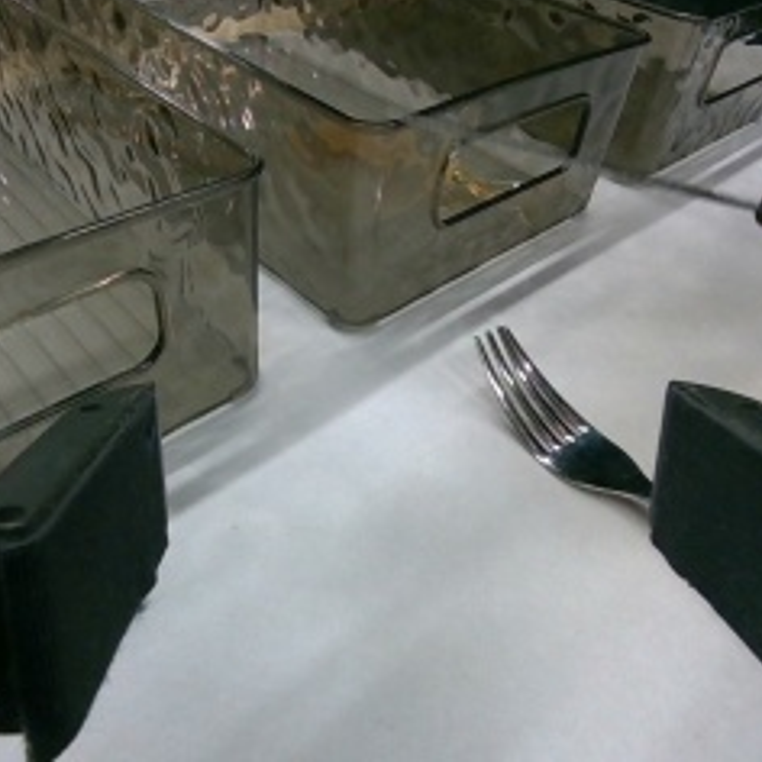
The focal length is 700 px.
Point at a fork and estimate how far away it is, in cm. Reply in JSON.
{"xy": [566, 443], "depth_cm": 21.3}
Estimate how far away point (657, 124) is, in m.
0.321
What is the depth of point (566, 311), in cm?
26.5
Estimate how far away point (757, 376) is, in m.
0.246
